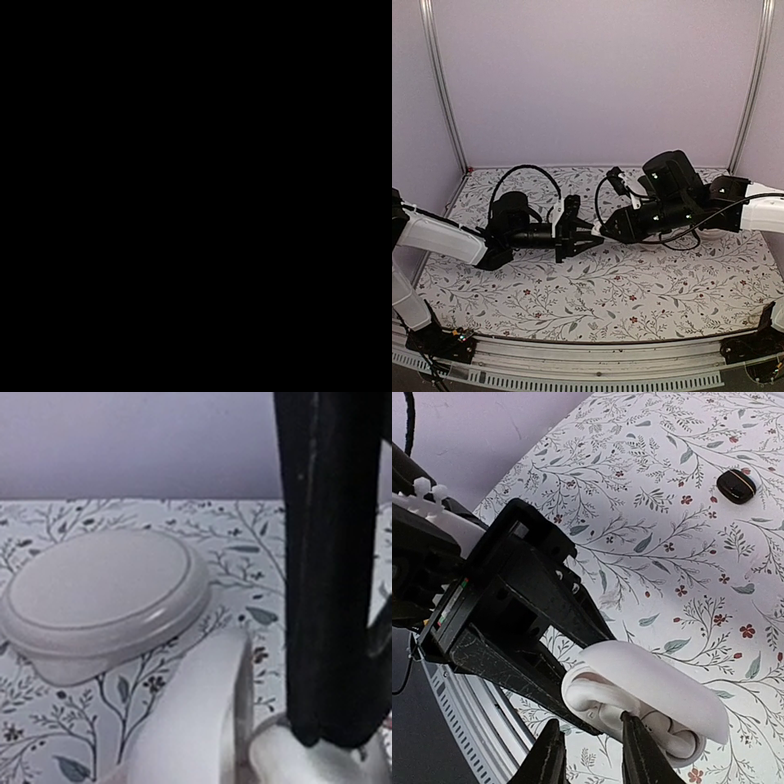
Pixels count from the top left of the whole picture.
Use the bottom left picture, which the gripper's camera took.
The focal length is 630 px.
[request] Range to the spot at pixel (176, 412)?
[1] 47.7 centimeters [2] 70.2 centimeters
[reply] [2]
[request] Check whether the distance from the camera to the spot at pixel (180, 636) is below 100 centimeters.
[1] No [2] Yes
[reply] [2]
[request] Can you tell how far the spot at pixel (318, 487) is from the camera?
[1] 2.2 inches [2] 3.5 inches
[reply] [2]
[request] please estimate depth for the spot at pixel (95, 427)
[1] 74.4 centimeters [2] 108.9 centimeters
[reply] [1]
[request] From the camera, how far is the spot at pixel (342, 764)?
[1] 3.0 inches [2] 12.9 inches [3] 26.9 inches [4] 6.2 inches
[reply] [1]
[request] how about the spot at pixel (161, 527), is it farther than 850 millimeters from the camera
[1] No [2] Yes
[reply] [1]
